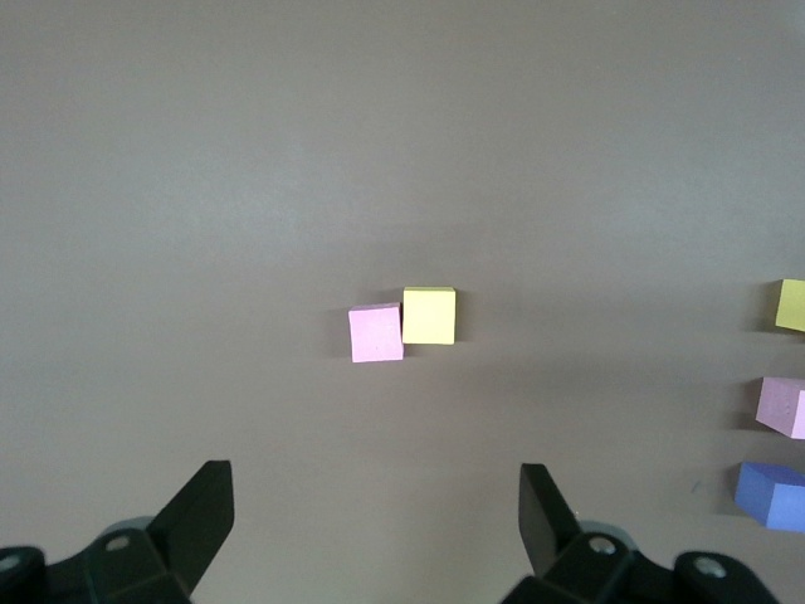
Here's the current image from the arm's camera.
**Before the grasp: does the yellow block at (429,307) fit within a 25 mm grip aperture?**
Nope

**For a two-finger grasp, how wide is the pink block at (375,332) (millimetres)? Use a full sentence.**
Side to side, the width of the pink block at (375,332) is about 58 mm.

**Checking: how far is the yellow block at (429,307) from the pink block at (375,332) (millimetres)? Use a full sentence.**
A straight line from the yellow block at (429,307) to the pink block at (375,332) would be 70 mm long.

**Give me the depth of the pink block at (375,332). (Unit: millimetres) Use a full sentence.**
The z-distance from the camera to the pink block at (375,332) is 573 mm.

